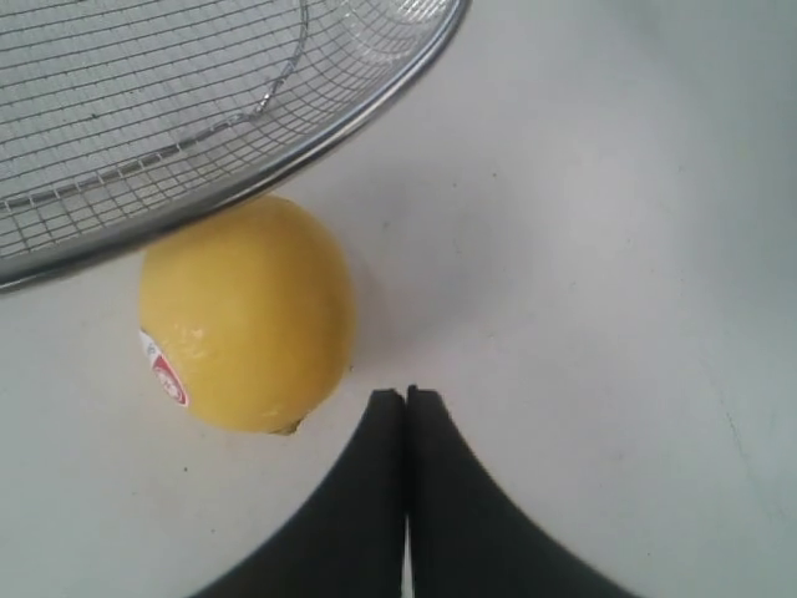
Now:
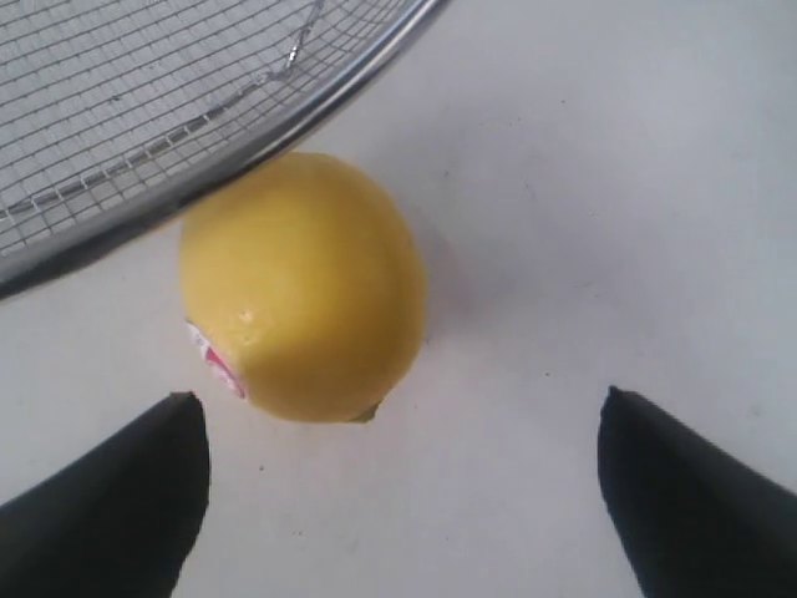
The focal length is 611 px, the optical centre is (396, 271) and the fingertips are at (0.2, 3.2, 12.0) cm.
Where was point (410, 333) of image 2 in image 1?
[337, 360]
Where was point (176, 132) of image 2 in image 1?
[148, 157]
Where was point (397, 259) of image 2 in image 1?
[335, 296]
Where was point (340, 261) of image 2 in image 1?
[286, 293]
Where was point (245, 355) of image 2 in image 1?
[192, 366]
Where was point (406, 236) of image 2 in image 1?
[345, 275]
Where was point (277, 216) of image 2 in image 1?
[236, 250]
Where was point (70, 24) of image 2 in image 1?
[62, 42]
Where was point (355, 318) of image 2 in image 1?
[292, 343]
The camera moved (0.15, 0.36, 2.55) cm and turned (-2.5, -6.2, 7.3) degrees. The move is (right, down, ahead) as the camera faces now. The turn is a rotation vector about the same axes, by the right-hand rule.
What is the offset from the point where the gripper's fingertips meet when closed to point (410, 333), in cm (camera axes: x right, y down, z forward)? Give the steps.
In image 1: (337, 360)
Lens distortion: small
With the camera's turn undone = (337, 360) rotated by (2.5, 6.2, -7.3) degrees = (413, 335)
Shift in x = 413 - 410 = 3 px, too small to triangulate
Estimated depth ≈ 14.3 cm
Right of the camera = (x - centre x) · depth / focal length = (410 - 396) · 14.3 / 611 = 0.3 cm
Down from the camera = (y - centre y) · depth / focal length = (333 - 271) · 14.3 / 611 = 1.5 cm
Offset = (right, down, depth) - fingertips = (0.3, 1.5, 14.3) - (0.2, 3.2, 12.0) = (0.1, -1.7, 2.3) cm
Would the fingertips close on that exact spot? no
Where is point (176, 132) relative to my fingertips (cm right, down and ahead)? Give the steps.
In image 1: (148, 157)
Lens distortion: small
With the camera's turn undone = (148, 157) rotated by (2.5, 6.2, -7.3) degrees = (207, 162)
Shift in x = 207 - 176 = 31 px
Pixels from centre = 207 - 396 = -189 px
Depth = (focal length · move right - pixels from centre · move ahead) / shift = (611 · 0.15 - (-189) · 2.55) / 31 = (91.65 - (-481.95)) / 31 = 573.6 / 31 = 18.5 cm
Right of the camera = (x - centre x) · depth / focal length = (176 - 396) · 18.5 / 611 = -6.7 cm
Down from the camera = (y - centre y) · depth / focal length = (132 - 271) · 18.5 / 611 = -4.2 cm
Offset = (right, down, depth) - fingertips = (-6.7, -4.2, 18.5) - (0.2, 3.2, 12.0) = (-6.9, -7.4, 6.5) cm
Would the fingertips close on that exact spot? no
